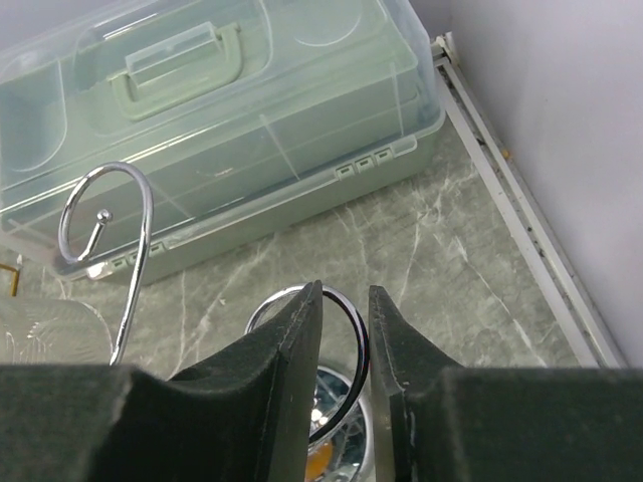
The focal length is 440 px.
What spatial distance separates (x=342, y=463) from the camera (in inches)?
16.75

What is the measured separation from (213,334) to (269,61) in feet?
1.028

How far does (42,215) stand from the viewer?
1.257 feet

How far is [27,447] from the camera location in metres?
0.032

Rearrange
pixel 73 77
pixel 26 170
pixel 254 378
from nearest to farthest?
1. pixel 254 378
2. pixel 26 170
3. pixel 73 77

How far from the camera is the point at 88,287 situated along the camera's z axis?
582 millimetres

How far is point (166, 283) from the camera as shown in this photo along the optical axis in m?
0.557

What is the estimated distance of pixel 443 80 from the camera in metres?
0.583

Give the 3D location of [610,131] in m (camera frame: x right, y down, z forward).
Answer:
(0.232, -0.089, 0.328)

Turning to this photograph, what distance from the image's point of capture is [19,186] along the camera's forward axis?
0.375m

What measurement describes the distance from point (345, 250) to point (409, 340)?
1.386 feet

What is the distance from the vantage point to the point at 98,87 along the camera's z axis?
39.4 centimetres

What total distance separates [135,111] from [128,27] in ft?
0.322

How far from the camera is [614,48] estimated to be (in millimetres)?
290

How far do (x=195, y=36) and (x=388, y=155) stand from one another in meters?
0.199

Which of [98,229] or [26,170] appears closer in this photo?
[26,170]

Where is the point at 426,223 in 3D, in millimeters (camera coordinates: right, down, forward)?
(123, -21, 501)

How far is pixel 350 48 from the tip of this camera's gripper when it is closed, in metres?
0.260

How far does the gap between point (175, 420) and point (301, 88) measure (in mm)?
339

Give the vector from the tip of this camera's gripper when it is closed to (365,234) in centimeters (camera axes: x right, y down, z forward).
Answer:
(4.5, -2.6, 36.6)

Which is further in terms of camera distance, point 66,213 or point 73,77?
point 73,77

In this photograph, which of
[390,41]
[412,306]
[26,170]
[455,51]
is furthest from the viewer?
[455,51]

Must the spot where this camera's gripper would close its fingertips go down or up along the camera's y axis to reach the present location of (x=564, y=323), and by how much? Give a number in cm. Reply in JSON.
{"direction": "down", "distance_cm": 6.8}

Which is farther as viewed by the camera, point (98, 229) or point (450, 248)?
point (450, 248)

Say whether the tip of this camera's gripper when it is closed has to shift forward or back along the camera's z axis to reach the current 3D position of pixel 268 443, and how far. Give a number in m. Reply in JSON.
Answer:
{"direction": "back", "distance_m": 0.083}

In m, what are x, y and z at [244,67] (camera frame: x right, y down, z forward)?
(-0.062, -0.142, 0.362)

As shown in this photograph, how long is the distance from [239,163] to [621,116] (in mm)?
311
